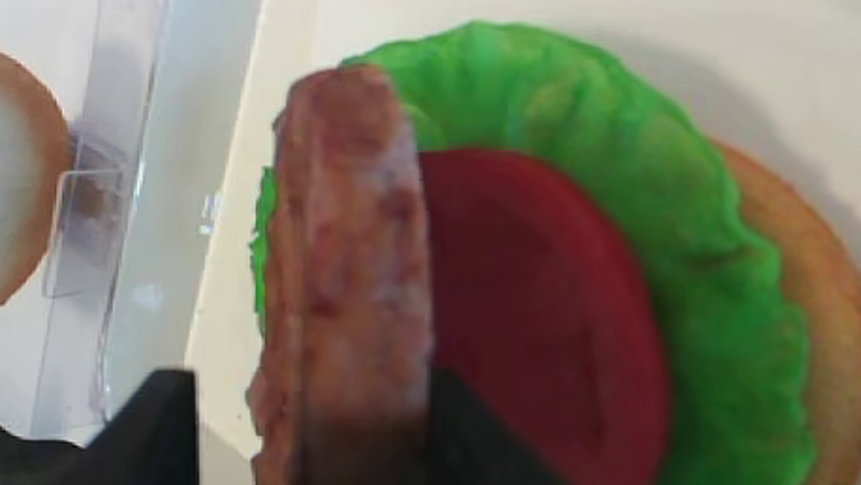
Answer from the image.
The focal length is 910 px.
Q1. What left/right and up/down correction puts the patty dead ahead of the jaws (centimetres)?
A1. right 0.5 and up 1.3

